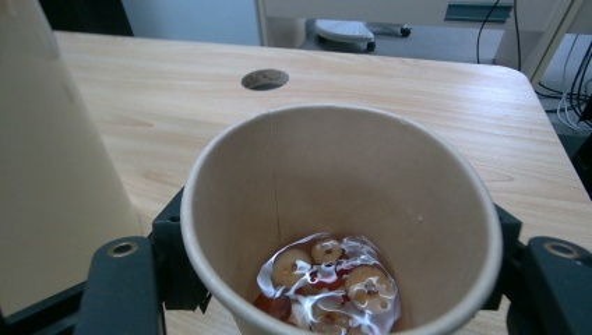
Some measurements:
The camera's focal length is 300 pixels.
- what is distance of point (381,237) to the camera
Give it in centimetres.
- about 11.7 centimetres
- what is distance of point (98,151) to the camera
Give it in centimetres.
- about 13.5 centimetres
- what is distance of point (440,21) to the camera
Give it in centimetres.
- about 119.4 centimetres
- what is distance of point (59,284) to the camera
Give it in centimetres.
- about 11.5 centimetres
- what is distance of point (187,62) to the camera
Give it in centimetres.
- about 36.1 centimetres
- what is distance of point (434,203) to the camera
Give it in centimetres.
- about 8.6 centimetres
